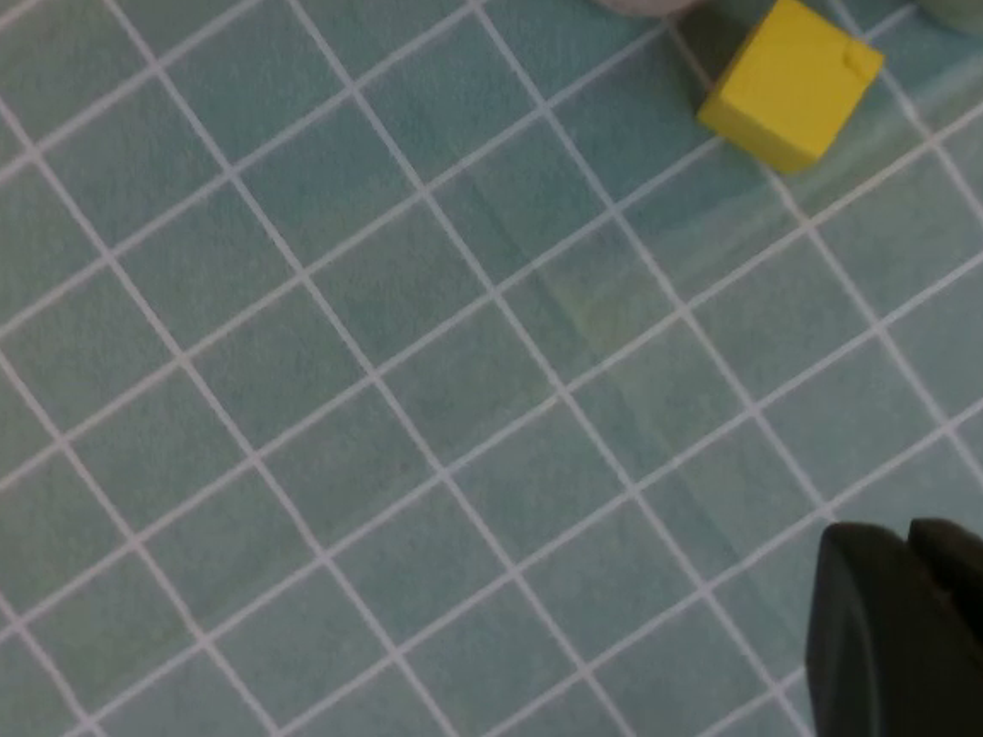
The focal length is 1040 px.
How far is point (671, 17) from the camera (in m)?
0.334
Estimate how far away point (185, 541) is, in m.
0.338
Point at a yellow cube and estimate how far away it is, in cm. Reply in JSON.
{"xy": [797, 79], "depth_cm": 29.8}
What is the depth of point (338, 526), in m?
0.338
